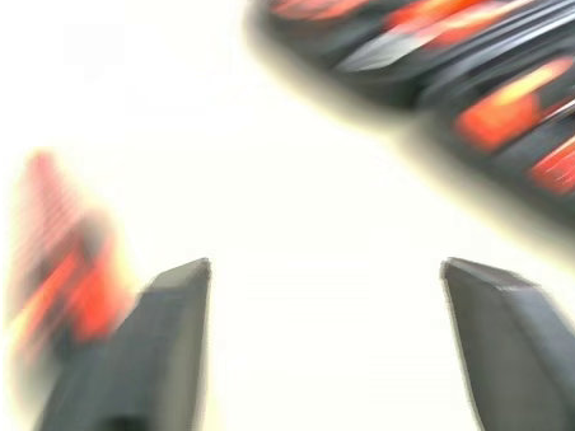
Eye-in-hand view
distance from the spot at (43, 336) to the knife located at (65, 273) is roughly 23 mm
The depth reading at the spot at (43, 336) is 145 mm.
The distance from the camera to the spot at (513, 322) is 76 mm.
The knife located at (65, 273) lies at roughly 160 mm from the camera.
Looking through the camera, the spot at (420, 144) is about 215 mm away.
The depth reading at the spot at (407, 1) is 273 mm.
